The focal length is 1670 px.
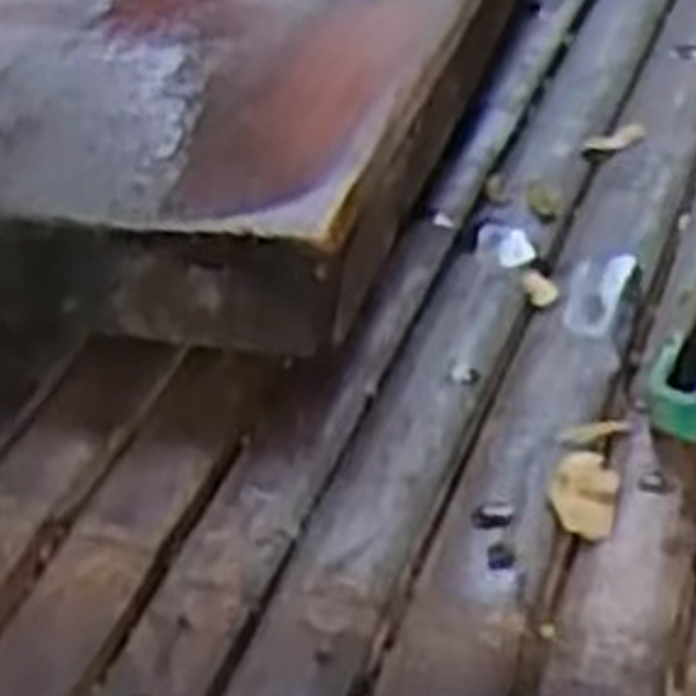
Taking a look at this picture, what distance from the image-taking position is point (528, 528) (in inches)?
15.50

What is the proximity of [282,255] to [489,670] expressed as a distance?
4.81 inches

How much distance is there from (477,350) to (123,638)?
0.410 ft

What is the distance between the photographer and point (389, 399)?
43.4 centimetres

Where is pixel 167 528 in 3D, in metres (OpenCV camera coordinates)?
(-0.042, 0.042, 0.405)

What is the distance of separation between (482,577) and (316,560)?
38 millimetres

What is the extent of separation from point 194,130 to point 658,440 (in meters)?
0.18

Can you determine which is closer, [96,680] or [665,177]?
[96,680]

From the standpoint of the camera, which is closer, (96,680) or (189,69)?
(96,680)

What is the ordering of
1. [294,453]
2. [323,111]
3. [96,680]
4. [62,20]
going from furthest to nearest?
[62,20]
[323,111]
[294,453]
[96,680]

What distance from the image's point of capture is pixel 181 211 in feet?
1.50

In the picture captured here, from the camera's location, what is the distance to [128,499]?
1.355 feet

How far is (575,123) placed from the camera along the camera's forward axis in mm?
539

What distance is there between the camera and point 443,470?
416mm

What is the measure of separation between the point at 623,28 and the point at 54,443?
0.908 feet

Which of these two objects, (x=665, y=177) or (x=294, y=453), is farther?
(x=665, y=177)

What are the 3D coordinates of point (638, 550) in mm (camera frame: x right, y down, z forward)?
(67, 46, 385)

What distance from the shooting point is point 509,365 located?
1.461ft

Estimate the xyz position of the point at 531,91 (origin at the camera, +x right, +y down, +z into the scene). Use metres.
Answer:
(0.063, -0.088, 0.566)

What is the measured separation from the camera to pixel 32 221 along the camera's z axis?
1.478 feet

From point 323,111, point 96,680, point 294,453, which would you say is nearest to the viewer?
point 96,680

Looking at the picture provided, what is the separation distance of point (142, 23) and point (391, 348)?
0.18 m

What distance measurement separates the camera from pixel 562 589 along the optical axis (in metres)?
0.38
